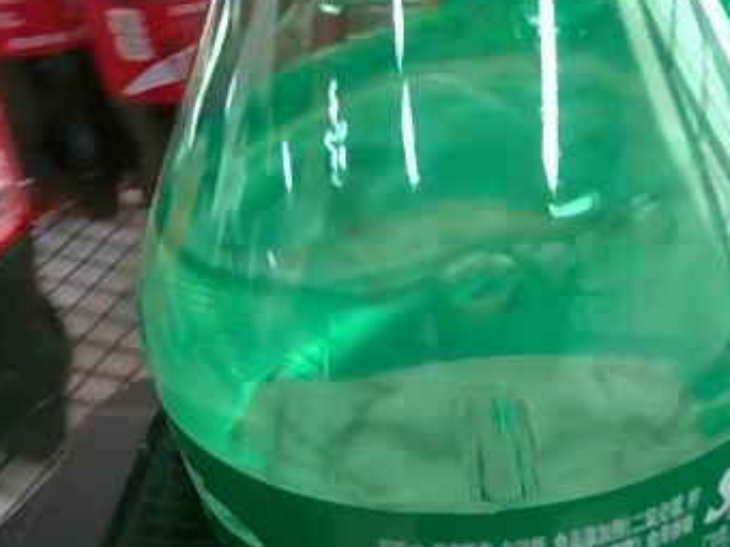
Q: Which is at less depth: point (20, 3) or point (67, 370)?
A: point (67, 370)
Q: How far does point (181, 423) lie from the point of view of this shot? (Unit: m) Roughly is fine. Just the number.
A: 0.06
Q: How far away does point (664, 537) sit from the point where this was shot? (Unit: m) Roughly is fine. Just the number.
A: 0.06
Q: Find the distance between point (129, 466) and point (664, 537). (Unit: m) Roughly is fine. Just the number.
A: 0.04
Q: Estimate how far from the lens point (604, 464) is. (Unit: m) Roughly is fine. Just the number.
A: 0.06
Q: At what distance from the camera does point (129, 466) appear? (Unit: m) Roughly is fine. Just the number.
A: 0.07
